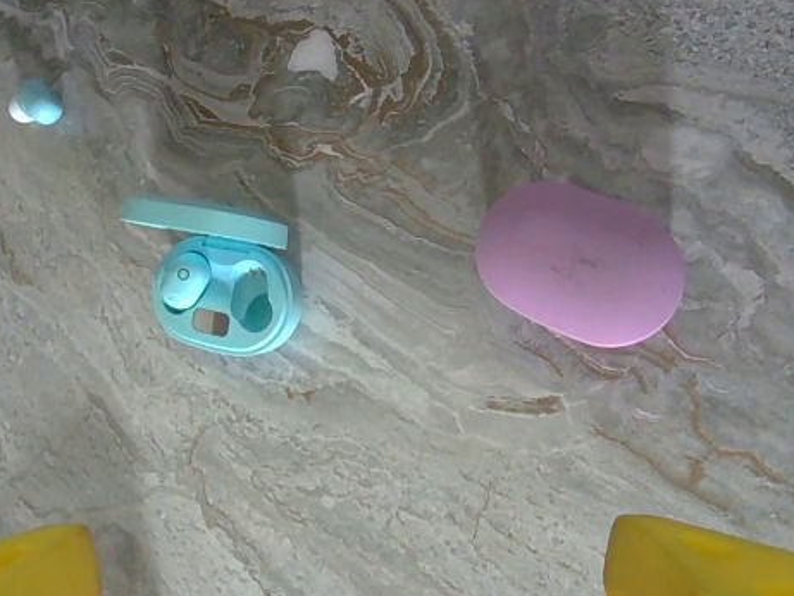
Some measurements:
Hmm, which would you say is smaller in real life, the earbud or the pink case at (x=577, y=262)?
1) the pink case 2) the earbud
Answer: 2) the earbud
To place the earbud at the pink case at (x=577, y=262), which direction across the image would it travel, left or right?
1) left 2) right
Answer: 2) right
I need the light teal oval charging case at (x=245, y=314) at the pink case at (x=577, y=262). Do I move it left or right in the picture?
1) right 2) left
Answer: 1) right
